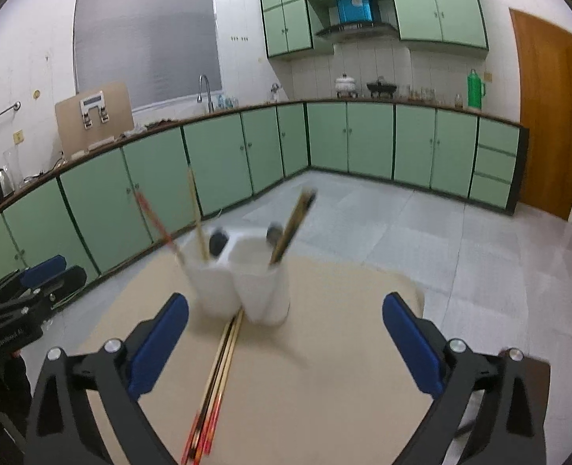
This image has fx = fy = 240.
Operator: Need the farther of the spot at pixel column 125, row 228 and the loose chopsticks seen at column 217, row 381 from the camera.
Robot: the spot at pixel column 125, row 228
Operator: In three-dimensional space, how far apart are the spot at pixel column 427, row 238 and the loose chopsticks seen at column 217, row 381?
Robot: It's about 1.46 m.
Operator: Tell me how far into the scene the white holder seen at column 244, row 291 sits, measured from the camera.
Robot: The depth is 0.31 m.
Operator: How far is the spot at pixel column 173, row 409 from where the picture was taken?
Robot: 0.23 m from the camera.
Operator: So how far away from us is the spot at pixel column 385, row 99 in this picture?
Robot: Roughly 1.72 m.
Operator: Next, the distance between the spot at pixel column 479, row 180 and the white holder seen at column 244, row 291.
Robot: ~2.07 m
